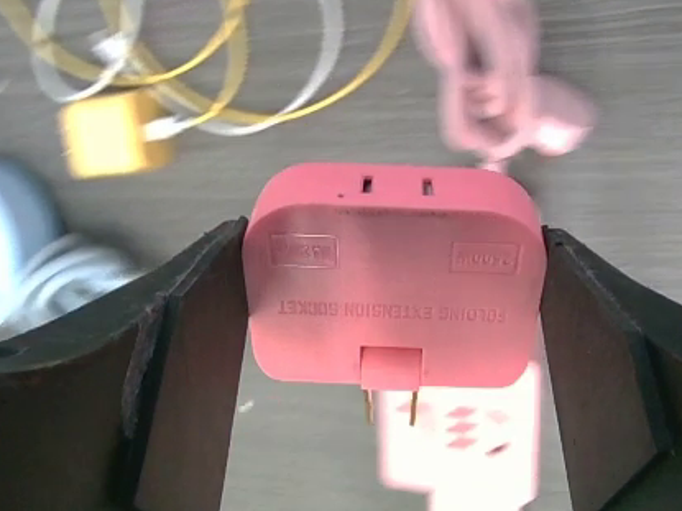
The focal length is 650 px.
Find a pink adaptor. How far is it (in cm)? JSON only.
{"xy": [396, 276], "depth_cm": 13.4}
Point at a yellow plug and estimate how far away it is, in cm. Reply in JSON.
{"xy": [104, 128], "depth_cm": 33.5}
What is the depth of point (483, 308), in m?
0.138
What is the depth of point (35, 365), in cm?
6.5
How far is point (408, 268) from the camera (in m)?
0.133
